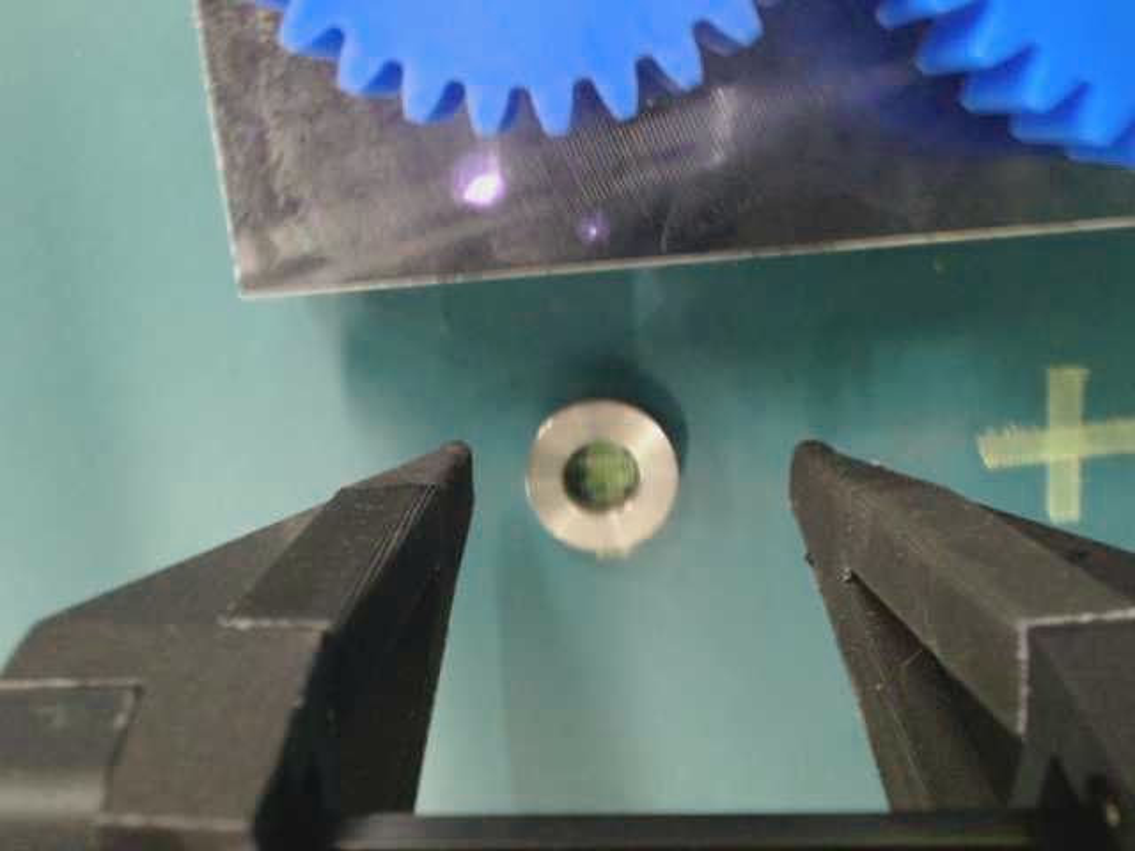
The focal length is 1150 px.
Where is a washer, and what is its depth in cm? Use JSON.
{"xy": [603, 476], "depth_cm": 18.3}
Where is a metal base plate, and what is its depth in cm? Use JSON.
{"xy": [710, 178], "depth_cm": 14.8}
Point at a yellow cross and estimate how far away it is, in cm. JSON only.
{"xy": [1063, 442], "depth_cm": 18.0}
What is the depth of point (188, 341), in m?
0.18
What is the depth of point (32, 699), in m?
0.08
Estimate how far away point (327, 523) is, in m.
0.12
